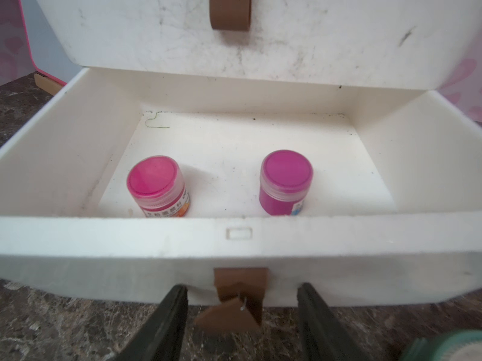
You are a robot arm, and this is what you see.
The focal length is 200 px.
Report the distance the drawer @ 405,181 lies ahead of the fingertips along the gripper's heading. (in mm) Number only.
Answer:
71
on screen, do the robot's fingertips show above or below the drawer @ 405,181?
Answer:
below
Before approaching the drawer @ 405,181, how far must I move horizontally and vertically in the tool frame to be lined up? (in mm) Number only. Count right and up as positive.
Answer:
(120, 22)
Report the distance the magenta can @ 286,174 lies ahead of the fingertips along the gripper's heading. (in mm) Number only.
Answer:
53
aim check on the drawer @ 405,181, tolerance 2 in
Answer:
nope
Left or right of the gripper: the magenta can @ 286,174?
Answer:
right
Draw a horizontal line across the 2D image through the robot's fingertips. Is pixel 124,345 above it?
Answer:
nope
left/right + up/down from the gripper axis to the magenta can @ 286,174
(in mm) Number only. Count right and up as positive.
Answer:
(29, 34)
